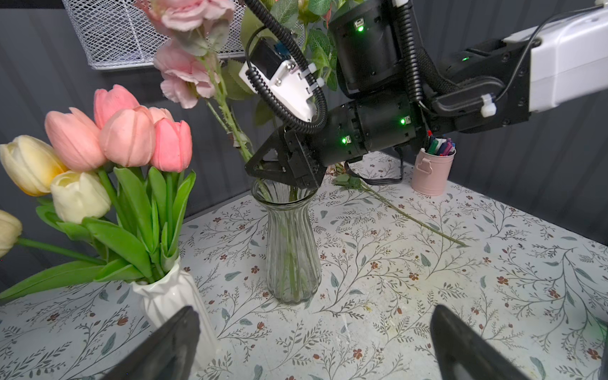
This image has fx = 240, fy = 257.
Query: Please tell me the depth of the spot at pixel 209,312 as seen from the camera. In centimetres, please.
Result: 43 cm
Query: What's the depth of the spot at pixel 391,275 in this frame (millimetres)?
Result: 465 mm
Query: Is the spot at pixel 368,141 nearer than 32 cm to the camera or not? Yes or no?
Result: yes
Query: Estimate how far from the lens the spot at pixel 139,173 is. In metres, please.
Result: 0.21 m
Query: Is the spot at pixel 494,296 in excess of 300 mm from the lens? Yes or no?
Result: yes
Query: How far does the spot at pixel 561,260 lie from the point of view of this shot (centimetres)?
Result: 47 cm
